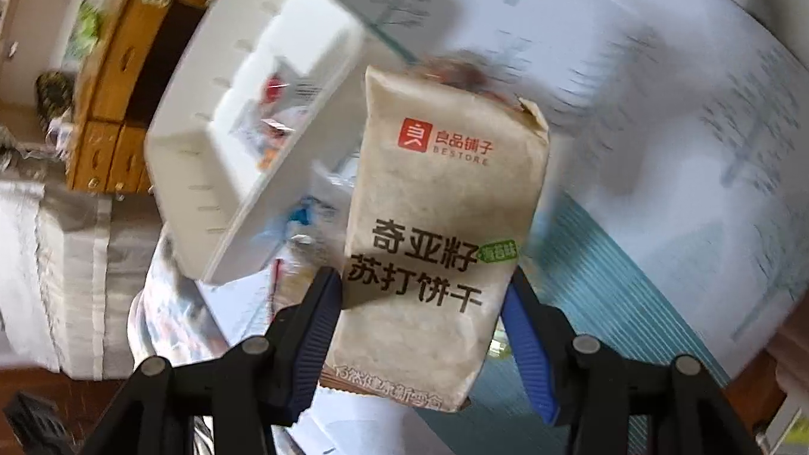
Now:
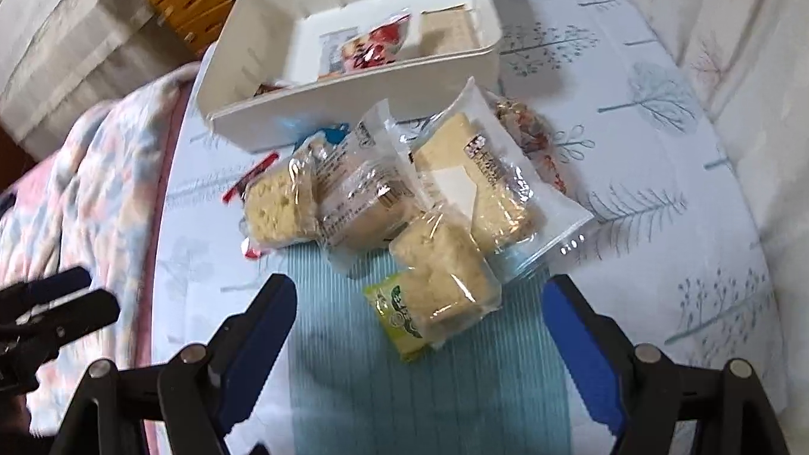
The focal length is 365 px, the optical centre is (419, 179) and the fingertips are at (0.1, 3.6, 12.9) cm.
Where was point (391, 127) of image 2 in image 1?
[338, 180]
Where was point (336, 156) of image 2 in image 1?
[318, 240]
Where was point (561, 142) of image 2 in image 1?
[498, 61]
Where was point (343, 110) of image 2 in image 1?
[293, 188]
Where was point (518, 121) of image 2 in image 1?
[438, 81]
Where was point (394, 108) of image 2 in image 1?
[326, 159]
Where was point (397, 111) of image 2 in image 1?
[330, 159]
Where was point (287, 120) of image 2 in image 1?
[261, 233]
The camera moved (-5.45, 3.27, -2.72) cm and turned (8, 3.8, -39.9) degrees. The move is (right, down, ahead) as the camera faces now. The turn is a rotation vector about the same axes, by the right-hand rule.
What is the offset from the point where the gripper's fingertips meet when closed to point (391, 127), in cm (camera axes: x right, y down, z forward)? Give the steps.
Same point in image 1: (338, 180)
Lens distortion: small
Without the rotation = (338, 180) rotated by (-8, -3.8, 39.9) degrees = (316, 166)
Parallax in x = 316 - 391 = -75 px
Pixels from centre = 316 - 419 = -103 px
Depth = (focal length * move right - pixels from centre * move ahead) / parallax = (365 * (-5.45) - (-103) * (-2.72)) / (-75) = (-1989.25 - 280.16) / (-75) = -2269.41 / (-75) = 30.3 cm
Right of the camera = (x - centre x) * depth / focal length = (391 - 419) * 30.3 / 365 = -2.3 cm
Down from the camera = (y - centre y) * depth / focal length = (127 - 179) * 30.3 / 365 = -4.3 cm
From the fingertips = (right, down, depth) - fingertips = (-2.3, -4.3, 30.3) - (0.1, 3.6, 12.9) = (-2.4, -7.9, 17.4) cm
If I closed now, would that point be between the fingertips? no
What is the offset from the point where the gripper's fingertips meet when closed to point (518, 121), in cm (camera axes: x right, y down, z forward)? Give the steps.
Same point in image 1: (438, 81)
Lens distortion: small
Without the rotation = (438, 81) rotated by (-8, -3.8, 39.9) degrees = (455, 156)
Parallax in x = 455 - 518 = -63 px
Pixels from centre = 455 - 419 = 36 px
Depth = (focal length * move right - pixels from centre * move ahead) / parallax = (365 * (-5.45) - 36 * (-2.72)) / (-63) = (-1989.25 - (-97.92)) / (-63) = -1891.33 / (-63) = 30.0 cm
Right of the camera ~ 8.4 cm
Down from the camera ~ -4.9 cm
From the fingertips = (right, down, depth) - fingertips = (8.4, -4.9, 30.0) - (0.1, 3.6, 12.9) = (8.3, -8.5, 17.1) cm
If I closed now, would that point be between the fingertips? no
